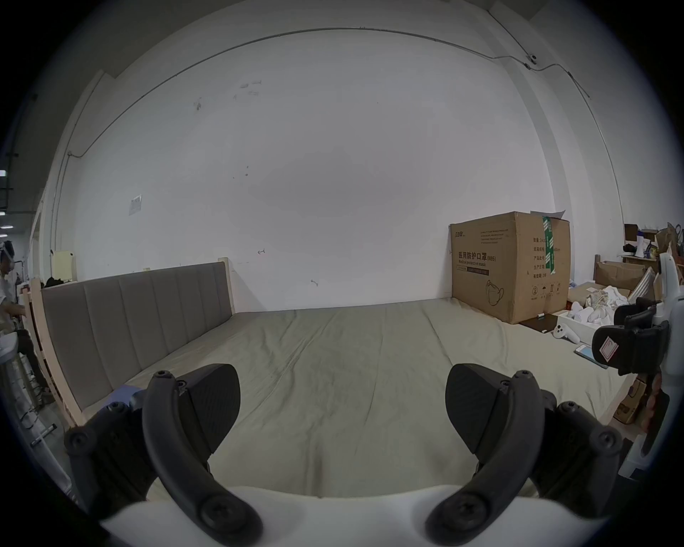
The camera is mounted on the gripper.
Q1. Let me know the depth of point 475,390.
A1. 61 millimetres.

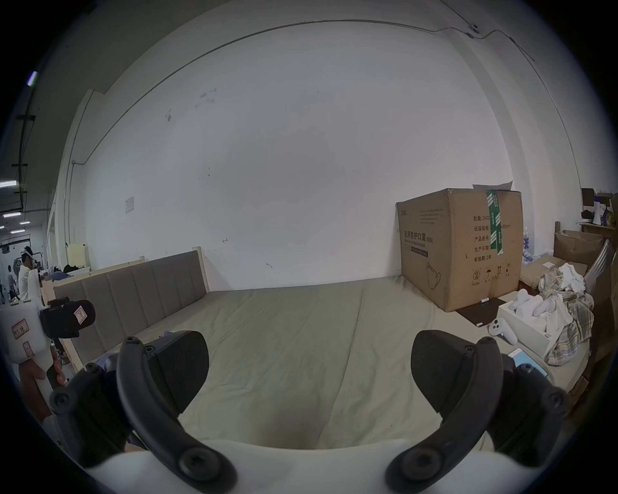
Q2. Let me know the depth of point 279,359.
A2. 504 millimetres.

